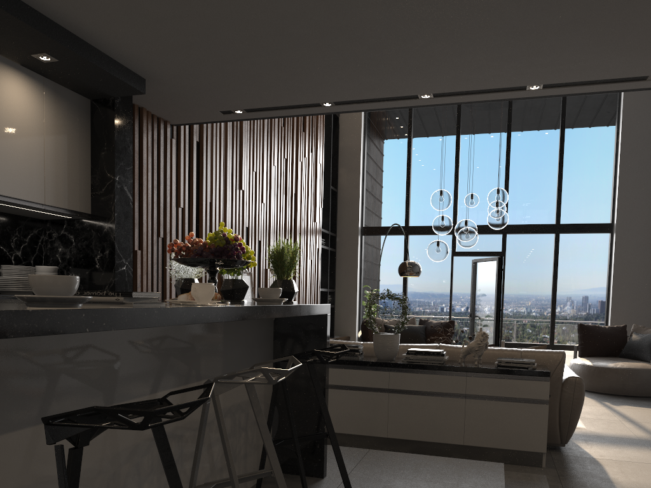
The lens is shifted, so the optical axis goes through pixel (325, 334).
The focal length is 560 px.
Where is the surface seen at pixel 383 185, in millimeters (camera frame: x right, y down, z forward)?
(1071, -2782, 10361)

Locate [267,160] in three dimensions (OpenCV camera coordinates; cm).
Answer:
(-71, -213, 679)

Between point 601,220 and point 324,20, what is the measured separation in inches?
311

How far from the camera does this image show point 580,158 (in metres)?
9.37

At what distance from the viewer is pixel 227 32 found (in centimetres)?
310

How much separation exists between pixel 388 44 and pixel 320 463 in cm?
239

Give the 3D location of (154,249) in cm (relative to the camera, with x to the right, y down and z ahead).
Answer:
(-142, -71, 463)

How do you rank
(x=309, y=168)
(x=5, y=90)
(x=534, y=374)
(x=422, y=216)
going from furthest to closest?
(x=422, y=216) → (x=309, y=168) → (x=534, y=374) → (x=5, y=90)

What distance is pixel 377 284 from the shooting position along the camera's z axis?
10.5m

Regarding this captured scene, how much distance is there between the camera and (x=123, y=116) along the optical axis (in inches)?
157

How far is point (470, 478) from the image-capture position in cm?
297

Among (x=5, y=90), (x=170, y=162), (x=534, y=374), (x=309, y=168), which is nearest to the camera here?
(x=5, y=90)

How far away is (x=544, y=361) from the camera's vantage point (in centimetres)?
433

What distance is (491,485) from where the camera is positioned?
112 inches

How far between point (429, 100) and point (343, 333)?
6618 millimetres

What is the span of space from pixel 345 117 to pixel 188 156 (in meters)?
5.88

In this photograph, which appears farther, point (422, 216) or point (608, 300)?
point (422, 216)

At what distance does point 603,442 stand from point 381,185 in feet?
22.5

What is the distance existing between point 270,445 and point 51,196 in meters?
2.62

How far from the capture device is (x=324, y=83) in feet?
12.5

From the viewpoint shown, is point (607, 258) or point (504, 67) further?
point (607, 258)

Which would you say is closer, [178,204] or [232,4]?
[232,4]

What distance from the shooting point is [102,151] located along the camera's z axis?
394 centimetres
